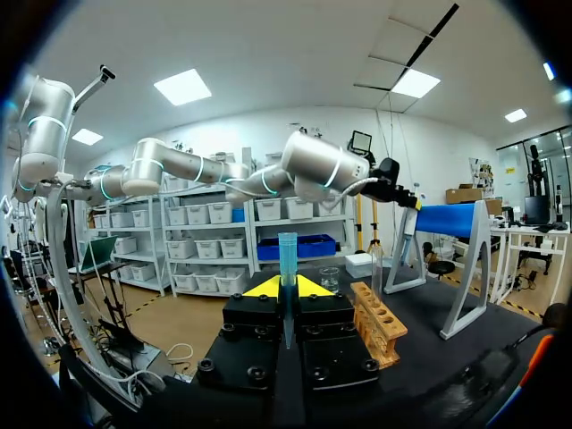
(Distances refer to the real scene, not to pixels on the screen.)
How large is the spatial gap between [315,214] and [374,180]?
173.6 cm

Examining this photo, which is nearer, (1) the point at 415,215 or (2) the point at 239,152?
(1) the point at 415,215

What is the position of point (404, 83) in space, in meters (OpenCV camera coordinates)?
(1.535, -1.686, 1.751)

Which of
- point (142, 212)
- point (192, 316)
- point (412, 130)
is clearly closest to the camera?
point (192, 316)

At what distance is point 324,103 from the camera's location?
251.0cm

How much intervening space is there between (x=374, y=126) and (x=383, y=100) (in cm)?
47.7

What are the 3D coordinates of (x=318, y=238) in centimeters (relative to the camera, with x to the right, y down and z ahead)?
(37.3, 37.1, 240.4)

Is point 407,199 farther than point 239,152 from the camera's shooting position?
No

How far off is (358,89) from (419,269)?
252.2cm

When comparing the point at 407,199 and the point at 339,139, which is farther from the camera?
the point at 339,139

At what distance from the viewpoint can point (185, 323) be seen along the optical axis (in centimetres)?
142.9

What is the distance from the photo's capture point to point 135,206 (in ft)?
8.096

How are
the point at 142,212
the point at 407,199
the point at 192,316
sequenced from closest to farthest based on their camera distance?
the point at 407,199, the point at 192,316, the point at 142,212

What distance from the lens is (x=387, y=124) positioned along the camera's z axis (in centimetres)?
259.2

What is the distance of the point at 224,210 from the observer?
2.000m

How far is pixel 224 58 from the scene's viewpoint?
1395 mm

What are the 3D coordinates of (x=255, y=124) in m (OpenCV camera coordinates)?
(-0.518, -1.269, 2.593)

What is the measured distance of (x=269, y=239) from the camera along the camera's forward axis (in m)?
2.483

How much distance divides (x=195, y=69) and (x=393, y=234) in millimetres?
3396

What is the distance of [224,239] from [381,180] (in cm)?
202.6

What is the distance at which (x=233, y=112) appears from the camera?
256.8 cm

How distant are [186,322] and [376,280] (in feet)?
6.409

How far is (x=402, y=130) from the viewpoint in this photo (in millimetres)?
2602
